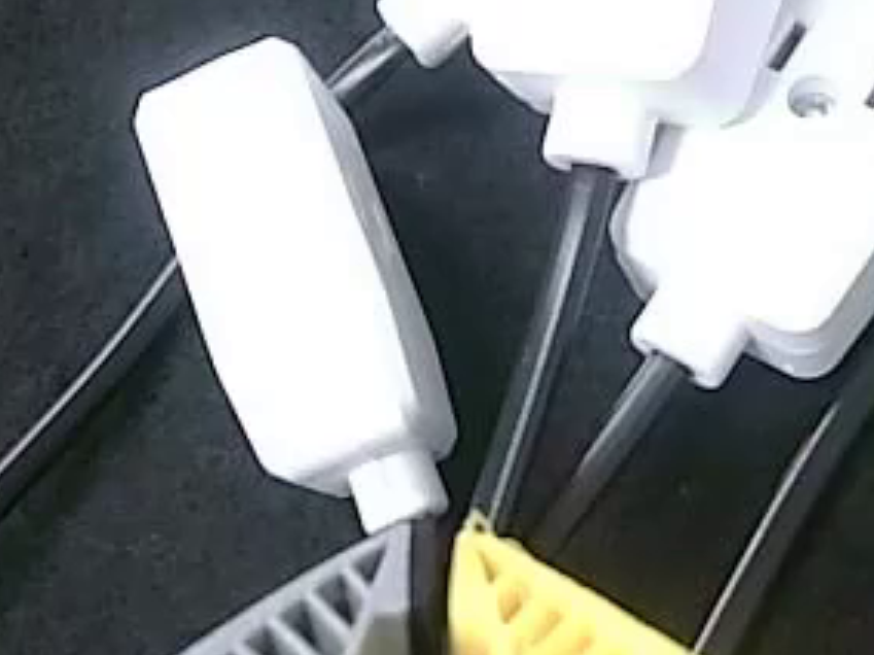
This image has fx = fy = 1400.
Q: Width of the side-lying socket please. Measure in cm. Tell me briefly.
A: roughly 2.6 centimeters
Q: Length of the side-lying socket (cm)? Tell me briefly.
A: Around 5.2 centimeters, longest side.
Q: How far from the camera would you say the side-lying socket is (cm)? Tell me briefly.
A: About 15.8 centimeters from the camera.
